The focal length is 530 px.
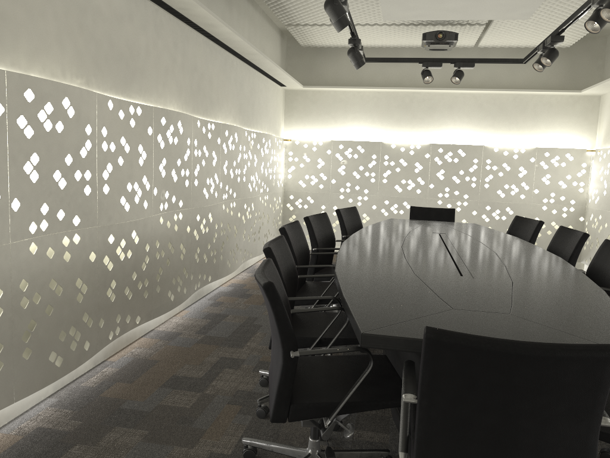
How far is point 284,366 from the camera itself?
1617mm

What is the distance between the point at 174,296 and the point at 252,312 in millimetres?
627

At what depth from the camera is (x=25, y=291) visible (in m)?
2.16

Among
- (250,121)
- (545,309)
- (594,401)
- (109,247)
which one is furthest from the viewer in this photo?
(250,121)

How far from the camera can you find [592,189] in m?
5.91

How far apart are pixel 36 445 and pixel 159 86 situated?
2.16 metres

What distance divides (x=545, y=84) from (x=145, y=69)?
485 cm

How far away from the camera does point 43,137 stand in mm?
2189

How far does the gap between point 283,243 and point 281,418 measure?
3.50 ft

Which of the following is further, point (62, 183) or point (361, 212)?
point (361, 212)

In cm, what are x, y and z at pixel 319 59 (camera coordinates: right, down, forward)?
(18, -210, 657)

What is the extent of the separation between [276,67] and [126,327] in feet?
10.1

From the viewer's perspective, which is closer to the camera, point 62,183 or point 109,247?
point 62,183

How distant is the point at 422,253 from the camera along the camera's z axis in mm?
2856

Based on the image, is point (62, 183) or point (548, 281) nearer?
point (548, 281)

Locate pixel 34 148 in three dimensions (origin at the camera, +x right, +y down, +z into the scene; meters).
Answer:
(-1.10, -0.33, 2.14)

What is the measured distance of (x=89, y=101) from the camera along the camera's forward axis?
248 cm

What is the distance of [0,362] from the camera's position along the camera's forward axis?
2.12 metres

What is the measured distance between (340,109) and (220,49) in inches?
99.4

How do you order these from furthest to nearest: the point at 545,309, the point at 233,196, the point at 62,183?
1. the point at 233,196
2. the point at 62,183
3. the point at 545,309

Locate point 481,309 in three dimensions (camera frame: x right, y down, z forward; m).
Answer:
(0.59, 0.27, 1.76)

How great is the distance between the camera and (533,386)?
3.85ft

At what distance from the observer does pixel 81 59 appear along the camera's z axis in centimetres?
251
